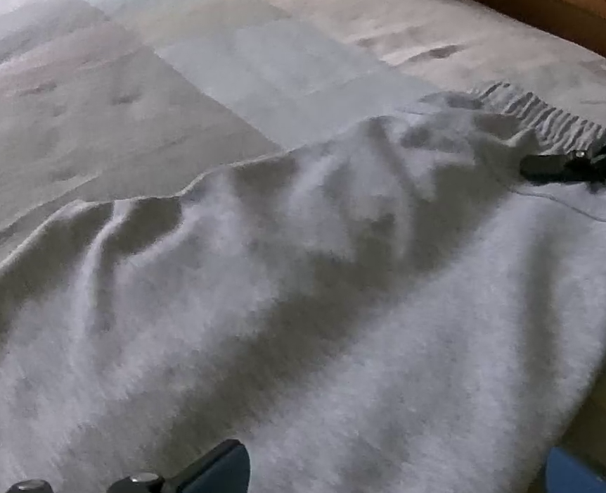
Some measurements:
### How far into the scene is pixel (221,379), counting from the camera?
214 mm.

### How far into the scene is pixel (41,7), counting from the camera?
654 mm.

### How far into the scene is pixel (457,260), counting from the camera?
271 mm.

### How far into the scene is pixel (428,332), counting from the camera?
235 mm.

